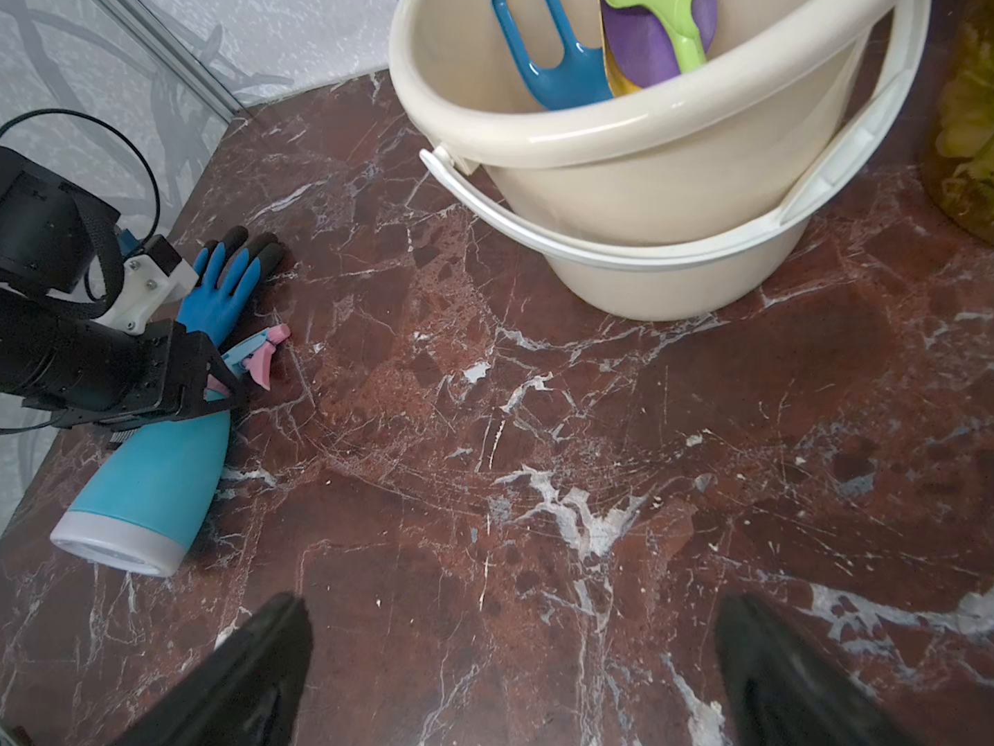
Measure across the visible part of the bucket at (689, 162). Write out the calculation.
Physical span ≈ 19.3 cm
Edges: (414, 123), (891, 123)
Apparent span = 891 - 414 = 477 px
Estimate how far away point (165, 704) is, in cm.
6.6
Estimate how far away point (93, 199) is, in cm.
28.8
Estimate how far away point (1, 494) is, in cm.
56.2
